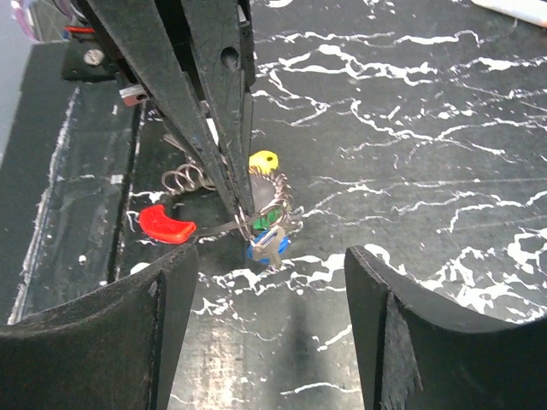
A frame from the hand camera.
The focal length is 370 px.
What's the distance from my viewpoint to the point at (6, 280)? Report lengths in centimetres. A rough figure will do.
30
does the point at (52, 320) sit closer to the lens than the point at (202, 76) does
Yes.
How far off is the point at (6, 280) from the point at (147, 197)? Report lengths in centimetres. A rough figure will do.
13
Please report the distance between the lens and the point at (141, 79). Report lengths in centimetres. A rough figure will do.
16
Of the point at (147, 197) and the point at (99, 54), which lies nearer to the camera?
point at (147, 197)
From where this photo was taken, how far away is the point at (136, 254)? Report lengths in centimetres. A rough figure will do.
30
